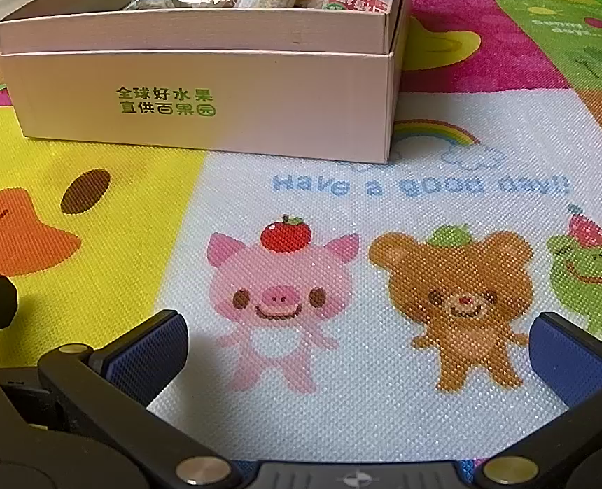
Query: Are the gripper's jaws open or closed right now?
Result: Open
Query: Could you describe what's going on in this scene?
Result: A gripper with dark blue pads is held over a colourful surface printed with cartoon animals, including a pink pig and a brown bear. Behind them is a pale box with some packaged items inside, and the words "Have a good day!!" are printed beneath a rainbow.
Query: Is the spot at pixel <85, 410> set back farther from the camera than the colourful cartoon mat seen at <420, 169>?
Result: no
Query: what is distance of the spot at pixel <78, 82> to the camera
No need to be exact.
Result: 22 cm
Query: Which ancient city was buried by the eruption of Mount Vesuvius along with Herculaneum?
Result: Pompeii was buried by the eruption in AD 79.
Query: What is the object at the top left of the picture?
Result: A pale pink box with green Chinese writing
